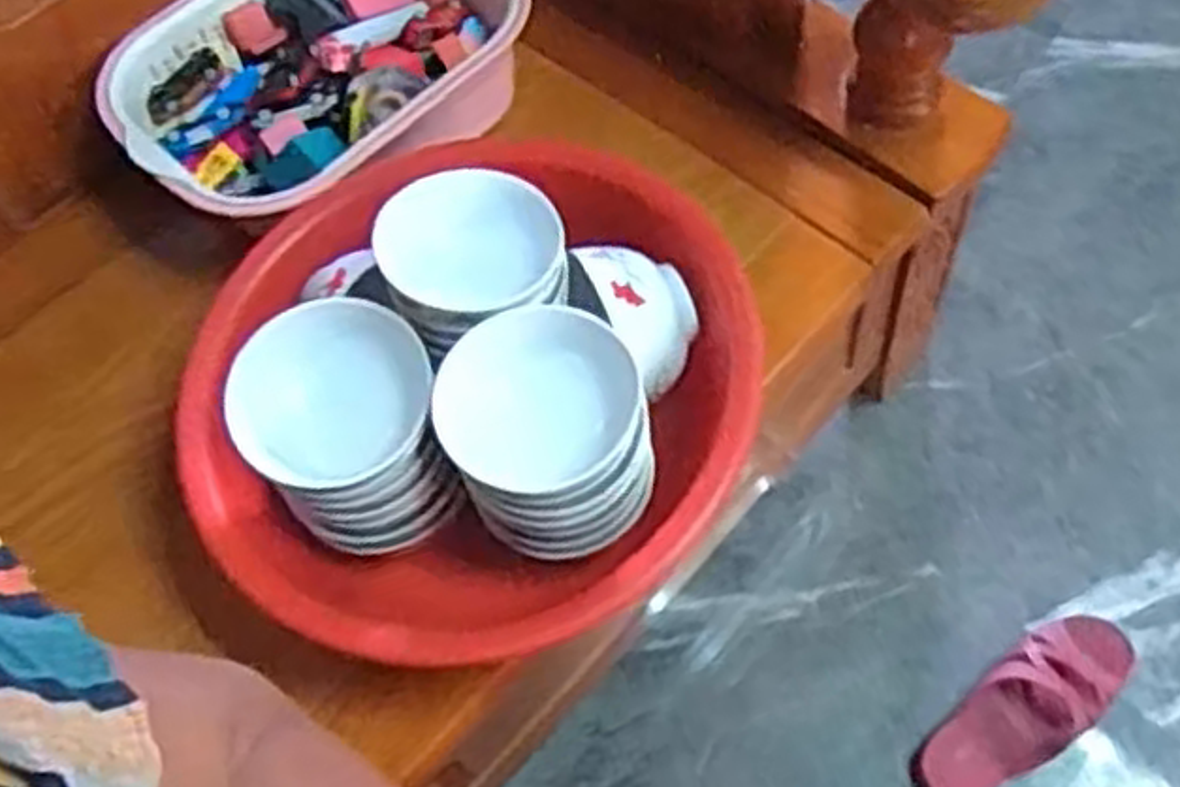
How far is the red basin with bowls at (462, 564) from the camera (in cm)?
74.9
